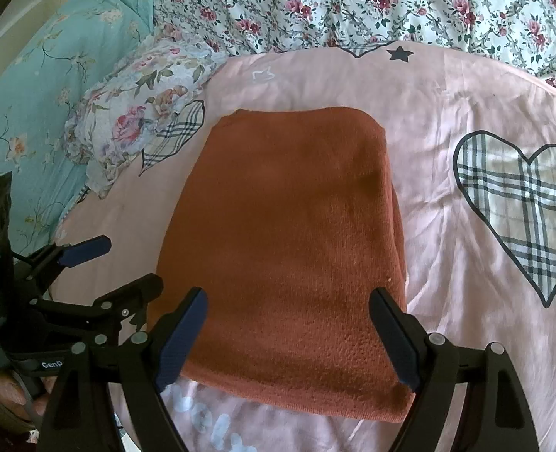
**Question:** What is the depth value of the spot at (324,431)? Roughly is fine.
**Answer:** about 13 centimetres

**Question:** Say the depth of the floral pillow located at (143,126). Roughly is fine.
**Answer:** about 45 centimetres

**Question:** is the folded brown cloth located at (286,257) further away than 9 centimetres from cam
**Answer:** yep

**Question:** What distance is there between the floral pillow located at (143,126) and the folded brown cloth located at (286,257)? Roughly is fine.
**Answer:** about 48 centimetres

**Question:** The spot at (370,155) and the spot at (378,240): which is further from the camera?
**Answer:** the spot at (370,155)

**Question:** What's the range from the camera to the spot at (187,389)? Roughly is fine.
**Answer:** about 18 centimetres

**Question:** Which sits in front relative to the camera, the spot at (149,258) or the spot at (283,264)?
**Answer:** the spot at (283,264)

